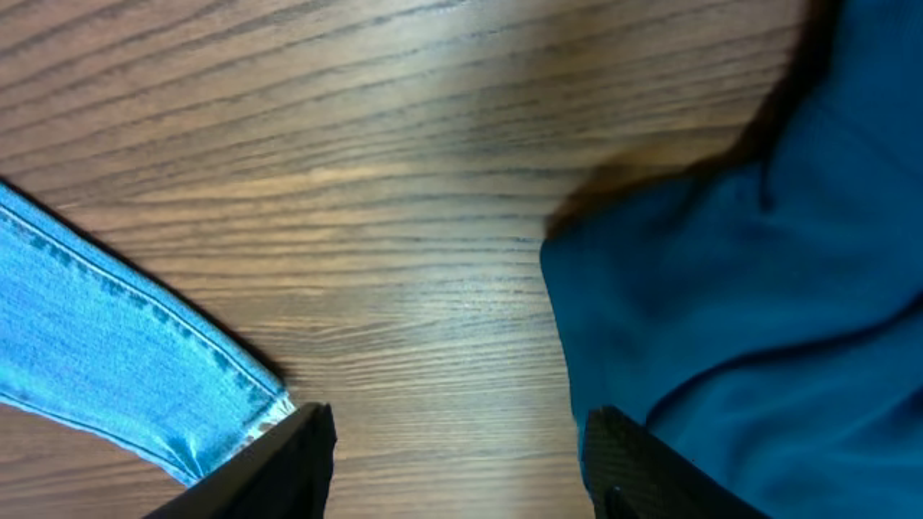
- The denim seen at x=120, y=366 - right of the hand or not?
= no
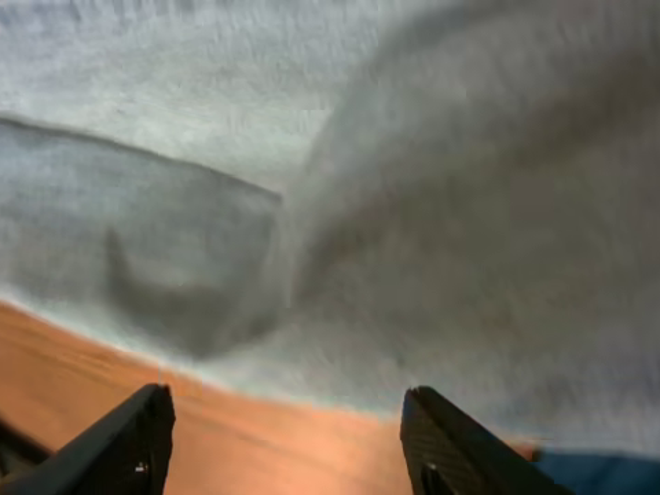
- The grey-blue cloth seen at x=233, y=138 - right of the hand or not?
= no
